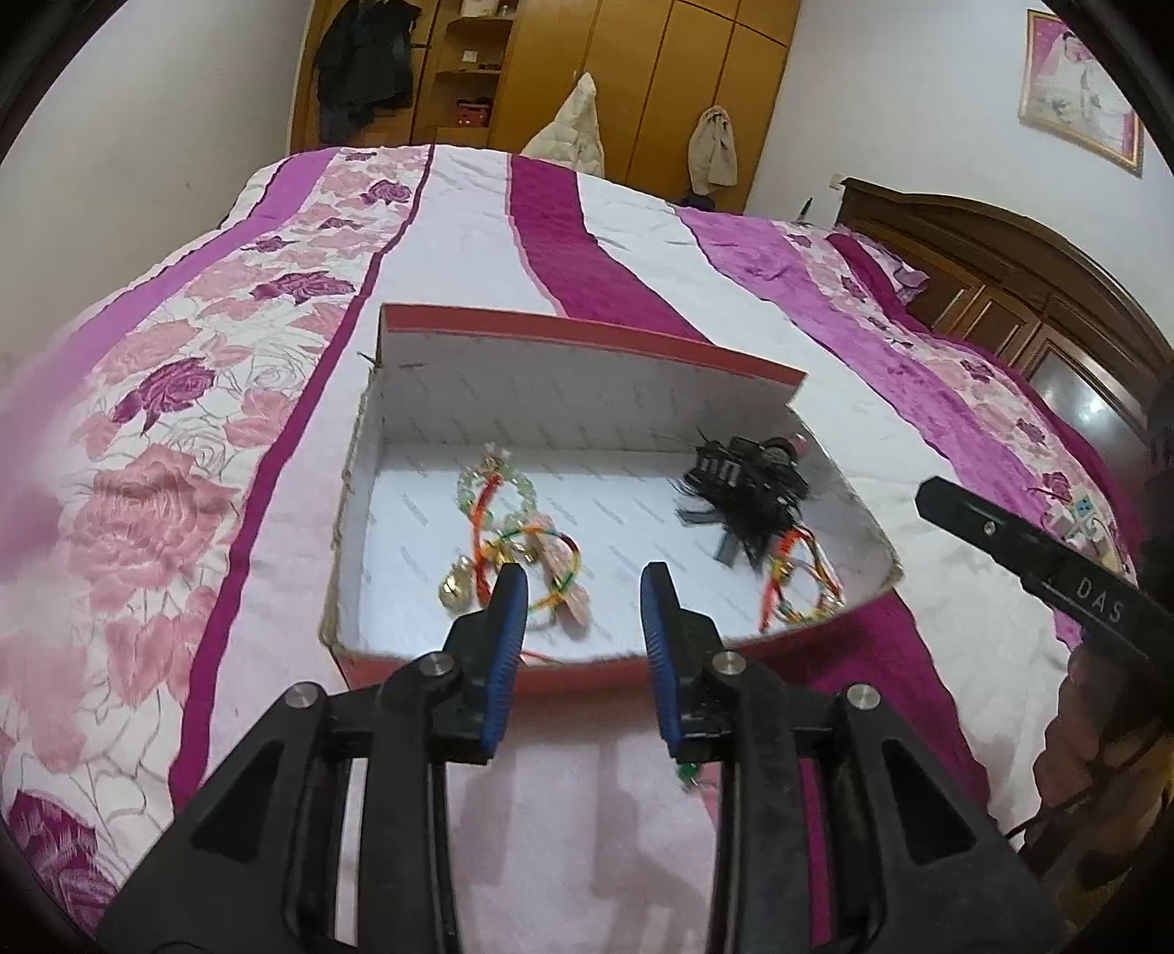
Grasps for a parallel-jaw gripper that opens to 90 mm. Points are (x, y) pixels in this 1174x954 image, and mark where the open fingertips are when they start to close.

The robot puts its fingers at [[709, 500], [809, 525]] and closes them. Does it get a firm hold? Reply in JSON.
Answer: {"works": true}

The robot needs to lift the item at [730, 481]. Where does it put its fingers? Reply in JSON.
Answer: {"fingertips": [[735, 522], [803, 514]]}

